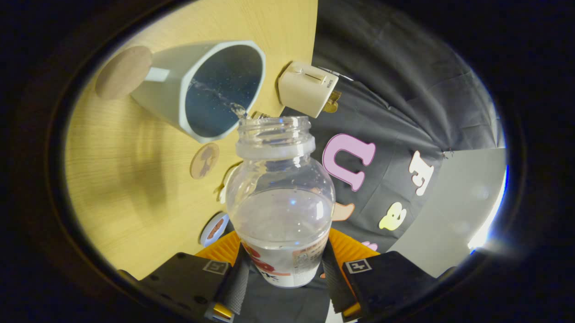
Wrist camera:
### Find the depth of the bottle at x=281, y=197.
Approx. 7.5 centimetres.

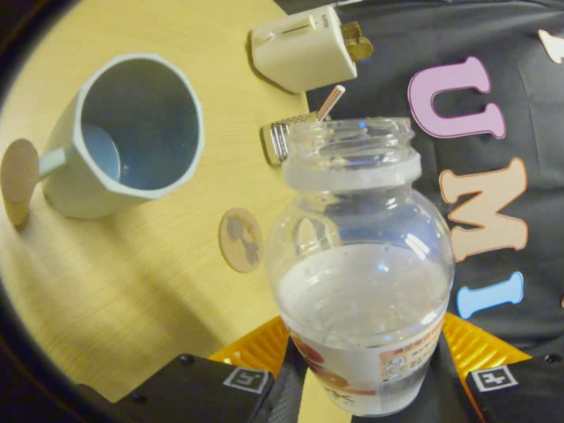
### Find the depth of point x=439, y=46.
Approx. 57.9 centimetres.

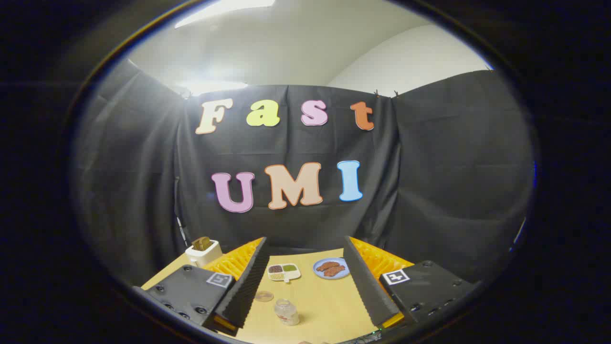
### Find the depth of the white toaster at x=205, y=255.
Approx. 51.7 centimetres.

